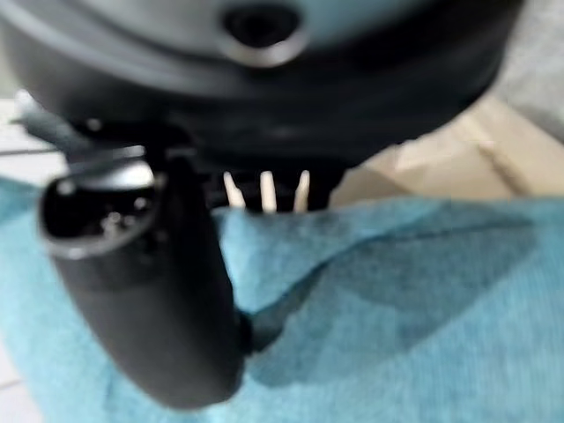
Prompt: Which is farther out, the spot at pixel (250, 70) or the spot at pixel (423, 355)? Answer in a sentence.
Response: The spot at pixel (423, 355) is further.

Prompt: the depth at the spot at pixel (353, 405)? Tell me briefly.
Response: About 105 mm.

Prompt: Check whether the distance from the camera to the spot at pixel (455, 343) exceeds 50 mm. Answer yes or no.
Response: Yes

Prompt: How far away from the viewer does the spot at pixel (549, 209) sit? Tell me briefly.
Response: About 132 mm from the camera.

